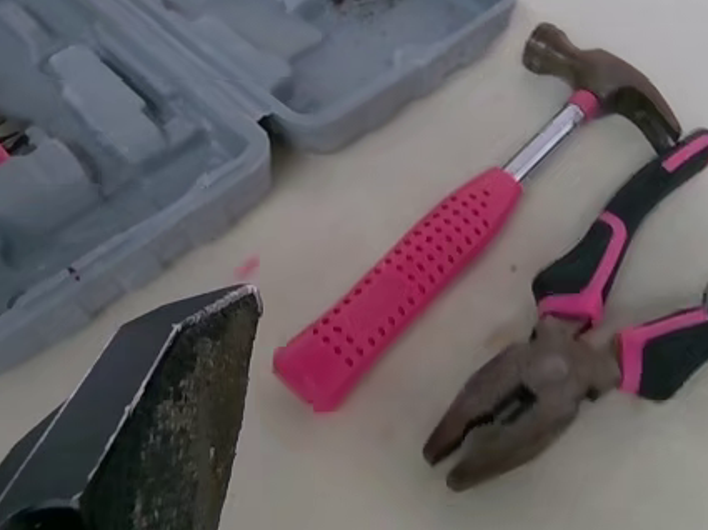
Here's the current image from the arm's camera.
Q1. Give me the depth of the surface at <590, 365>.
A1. 18.2 centimetres.

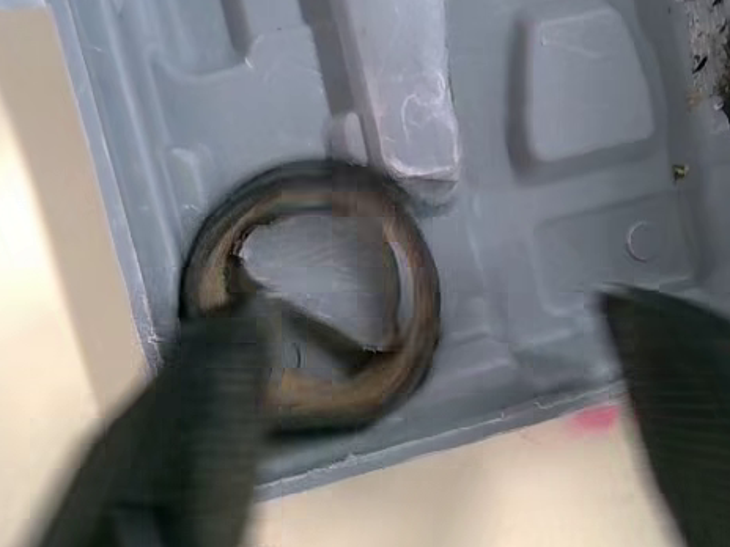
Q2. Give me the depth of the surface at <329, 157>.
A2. 10.1 centimetres.

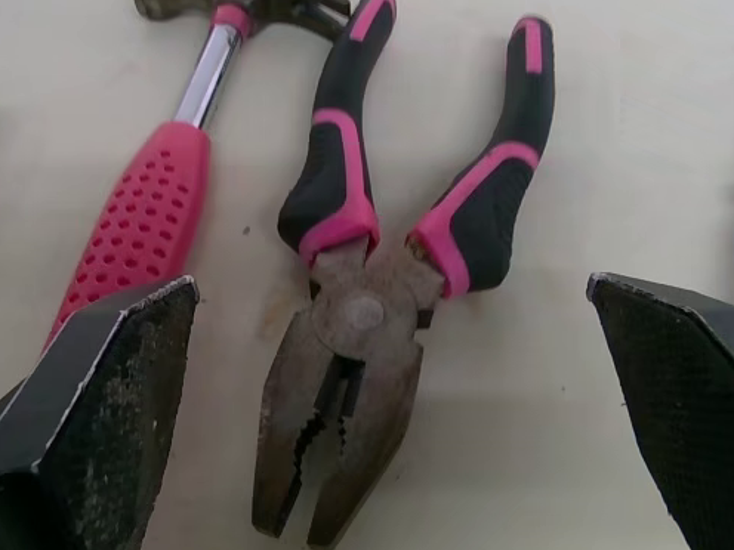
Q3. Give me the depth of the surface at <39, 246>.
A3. 13.7 centimetres.

